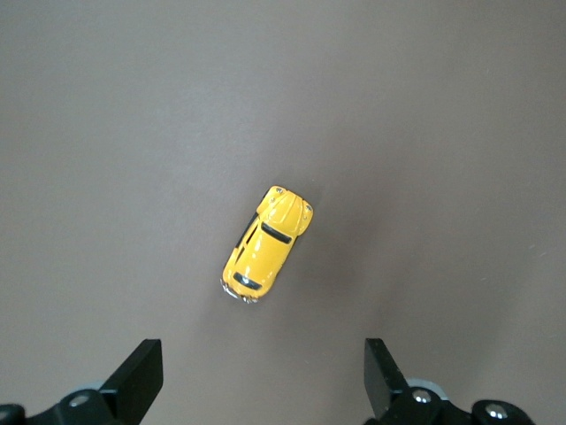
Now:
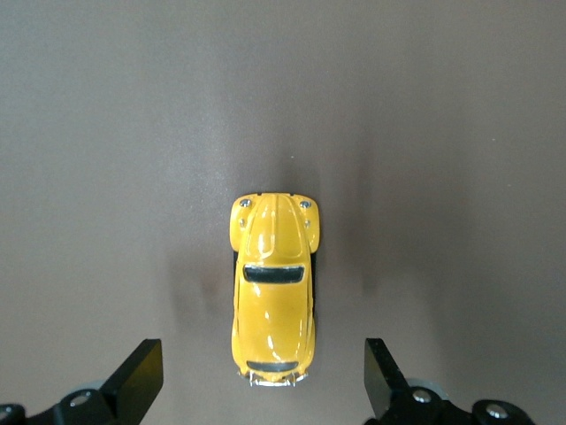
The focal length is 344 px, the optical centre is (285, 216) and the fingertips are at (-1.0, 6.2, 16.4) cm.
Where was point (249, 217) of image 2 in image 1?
[278, 199]
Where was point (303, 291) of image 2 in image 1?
[286, 250]
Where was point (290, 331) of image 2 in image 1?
[268, 267]
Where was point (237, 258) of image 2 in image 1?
[257, 217]
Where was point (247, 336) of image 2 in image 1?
[244, 258]
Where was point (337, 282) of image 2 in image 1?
[300, 258]
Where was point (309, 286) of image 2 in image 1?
[289, 249]
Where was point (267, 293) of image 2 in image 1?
[267, 241]
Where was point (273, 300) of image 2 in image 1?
[268, 246]
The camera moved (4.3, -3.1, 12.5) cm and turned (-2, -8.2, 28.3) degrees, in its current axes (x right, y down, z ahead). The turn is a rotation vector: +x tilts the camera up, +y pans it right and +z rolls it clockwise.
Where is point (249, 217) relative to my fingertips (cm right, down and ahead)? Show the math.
In image 1: (278, 199)
Lens distortion: small
Without the rotation = (278, 199) rotated by (2, 8.2, -28.3) degrees = (315, 181)
Disparity in x = 315 - 249 = 66 px
Pixels from centre = 315 - 285 = 30 px
Depth = (focal length * move right - pixels from centre * move ahead) / disparity = (344 * 4.3 - 30 * 12.5) / 66 = (1479.2 - 375) / 66 = 1104.2 / 66 = 16.7 cm
Right of the camera = (x - centre x) * depth / focal length = (249 - 285) * 16.7 / 344 = -1.7 cm
Down from the camera = (y - centre y) * depth / focal length = (217 - 216) * 16.7 / 344 = 0.0 cm
From the fingertips = (right, down, depth) - fingertips = (-1.7, 0.0, 16.7) - (-1.0, 6.2, 16.4) = (-0.7, -6.2, 0.3) cm
Would closing now pinch that exact spot? no
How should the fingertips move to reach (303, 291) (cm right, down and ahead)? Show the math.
In image 1: (286, 250)
Lens distortion: small
Without the rotation = (286, 250) rotated by (2, 8.2, -28.3) degrees = (347, 222)
Disparity in y = 222 - 291 = -69 px
Pixels from centre = 222 - 216 = 6 px
Depth = (focal length * move down - pixels from centre * move ahead) / disparity = (344 * (-3.1) - 6 * 12.5) / (-69) = (-1066.4 - 75) / (-69) = -1141.4 / (-69) = 16.5 cm
Right of the camera = (x - centre x) * depth / focal length = (303 - 285) * 16.5 / 344 = 0.9 cm
Down from the camera = (y - centre y) * depth / focal length = (291 - 216) * 16.5 / 344 = 3.6 cm
From the fingertips = (right, down, depth) - fingertips = (0.9, 3.6, 16.5) - (-1.0, 6.2, 16.4) = (1.9, -2.6, 0.1) cm
Would closing now pinch that exact spot? no
